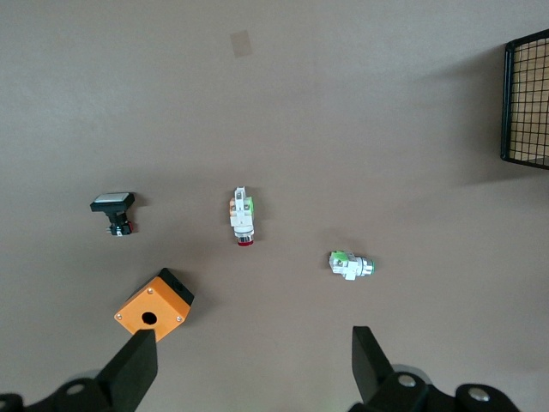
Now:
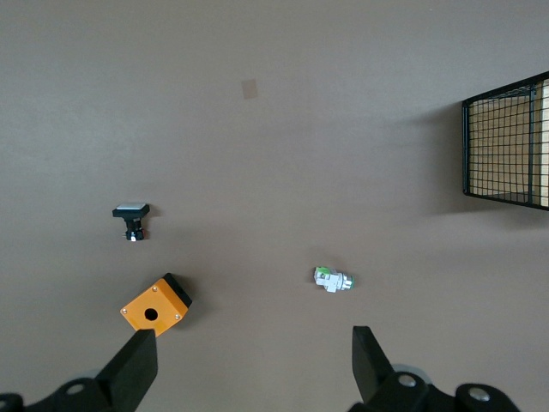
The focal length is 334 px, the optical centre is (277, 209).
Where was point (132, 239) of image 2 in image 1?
[118, 233]
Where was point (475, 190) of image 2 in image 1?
[515, 155]
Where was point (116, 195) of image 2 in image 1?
[92, 184]
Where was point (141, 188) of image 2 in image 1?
[122, 174]
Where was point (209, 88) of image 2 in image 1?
[191, 46]
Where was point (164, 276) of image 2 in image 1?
[160, 273]
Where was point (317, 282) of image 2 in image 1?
[334, 270]
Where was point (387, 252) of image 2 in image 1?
[411, 231]
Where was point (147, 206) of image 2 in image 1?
[132, 195]
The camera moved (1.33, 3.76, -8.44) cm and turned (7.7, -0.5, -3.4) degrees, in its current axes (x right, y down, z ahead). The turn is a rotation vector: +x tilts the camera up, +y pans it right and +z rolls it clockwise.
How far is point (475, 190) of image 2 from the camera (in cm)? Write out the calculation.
In image 1: (515, 155)
Lens distortion: small
Without the rotation = (515, 155) rotated by (-7.7, 0.5, 3.4) degrees = (519, 214)
Shift in x = 519 - 475 = 44 px
Pixels from centre = 519 - 277 = 242 px
Depth = (focal length · move right - pixels from centre · move ahead) / shift = (334 · 1.33 - 242 · (-8.44)) / 44 = (444.22 - (-2042.48)) / 44 = 2486.7 / 44 = 56.5 cm
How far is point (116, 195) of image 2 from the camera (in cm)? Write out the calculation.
In image 1: (92, 184)
Lens distortion: small
Without the rotation = (92, 184) rotated by (-7.7, 0.5, 3.4) degrees = (97, 218)
Shift in y = 218 - 195 = 23 px
Pixels from centre = 218 - 209 = 9 px
Depth = (focal length · move down - pixels from centre · move ahead) / shift = (334 · 3.76 - 9 · (-8.44)) / 23 = (1255.84 - (-75.96)) / 23 = 1331.8 / 23 = 57.9 cm
